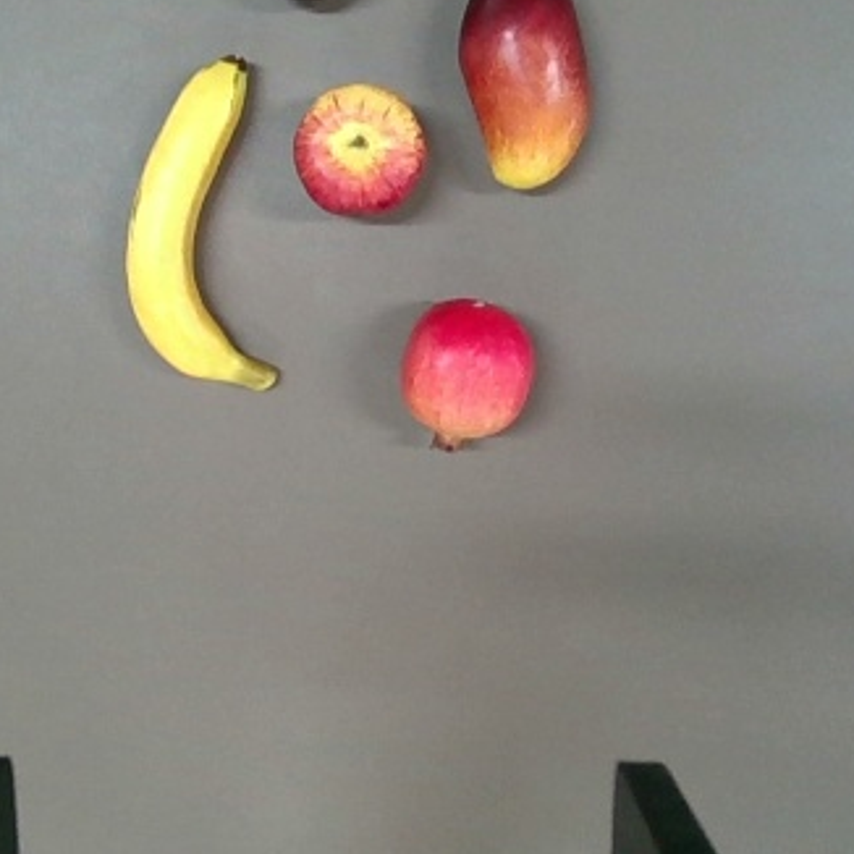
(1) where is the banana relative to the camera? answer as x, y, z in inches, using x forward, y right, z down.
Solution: (22.7, -4.3, -6.1)
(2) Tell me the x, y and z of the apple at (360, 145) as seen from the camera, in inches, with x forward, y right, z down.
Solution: (21.3, -0.4, -6.0)
